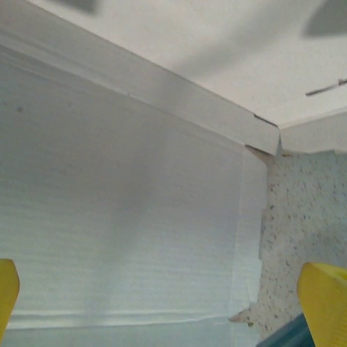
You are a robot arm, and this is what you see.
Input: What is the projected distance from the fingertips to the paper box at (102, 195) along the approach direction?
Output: Approx. 0.07m.
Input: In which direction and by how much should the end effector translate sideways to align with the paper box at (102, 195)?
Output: For the paper box at (102, 195): 0.03m left.
